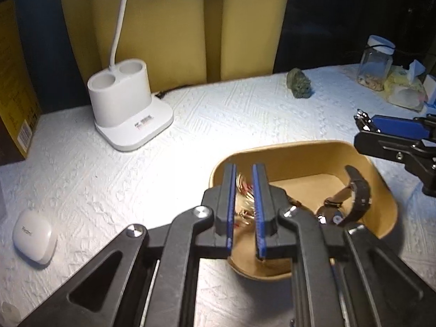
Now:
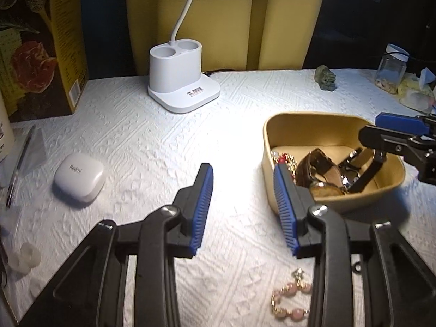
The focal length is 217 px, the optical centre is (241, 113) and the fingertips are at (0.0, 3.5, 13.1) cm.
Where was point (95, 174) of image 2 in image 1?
[45, 235]
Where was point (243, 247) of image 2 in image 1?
[200, 311]
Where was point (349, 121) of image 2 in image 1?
[327, 147]
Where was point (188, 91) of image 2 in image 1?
[136, 122]
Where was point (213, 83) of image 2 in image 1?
[165, 108]
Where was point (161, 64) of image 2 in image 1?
[100, 96]
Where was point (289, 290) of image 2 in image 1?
out of view
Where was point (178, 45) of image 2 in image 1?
[119, 69]
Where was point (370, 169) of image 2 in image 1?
[352, 213]
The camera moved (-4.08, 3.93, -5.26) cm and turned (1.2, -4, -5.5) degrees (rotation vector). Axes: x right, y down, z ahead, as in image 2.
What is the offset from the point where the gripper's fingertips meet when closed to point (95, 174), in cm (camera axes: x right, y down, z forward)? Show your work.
Same point in image 1: (45, 235)
Lens distortion: too large to triangulate
Depth by eye ~ 17.7 cm
Right of the camera ~ -14.7 cm
Down from the camera ~ 6.1 cm
Offset = (right, down, depth) - fingertips = (-14.7, 6.1, 17.7) - (0.0, 3.5, 13.1) = (-14.7, 2.6, 4.6) cm
Would closing now pinch that exact spot? no
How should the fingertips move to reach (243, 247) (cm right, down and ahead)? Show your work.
Same point in image 1: (200, 311)
Lens distortion: too large to triangulate
Depth by eye ~ 16.9 cm
Right of the camera ~ 0.2 cm
Down from the camera ~ 12.0 cm
Offset = (right, down, depth) - fingertips = (0.2, 12.0, 16.9) - (0.0, 3.5, 13.1) = (0.2, 8.5, 3.8) cm
Would closing now pinch that exact spot? no
